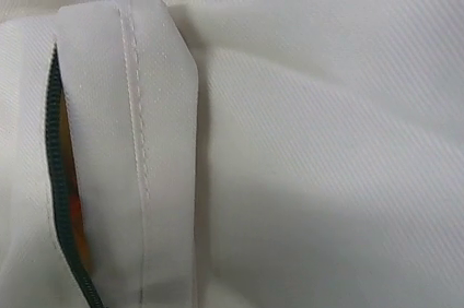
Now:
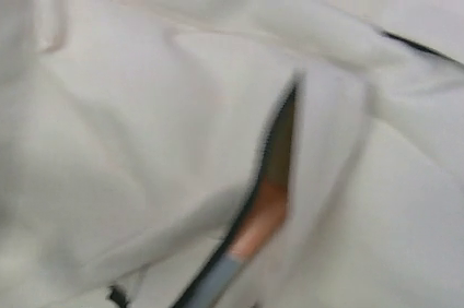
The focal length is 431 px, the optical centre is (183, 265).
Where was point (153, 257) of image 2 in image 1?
out of view
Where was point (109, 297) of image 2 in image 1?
out of view
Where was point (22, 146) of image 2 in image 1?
out of view
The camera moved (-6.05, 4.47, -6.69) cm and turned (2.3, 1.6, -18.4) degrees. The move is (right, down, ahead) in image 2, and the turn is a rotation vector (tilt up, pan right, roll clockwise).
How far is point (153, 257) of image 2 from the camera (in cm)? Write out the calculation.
Same point in image 1: out of view, so can't triangulate
Estimated depth ≈ 25.6 cm
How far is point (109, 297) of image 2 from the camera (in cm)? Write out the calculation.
Same point in image 1: out of view, so can't triangulate
Estimated depth ≈ 28.4 cm
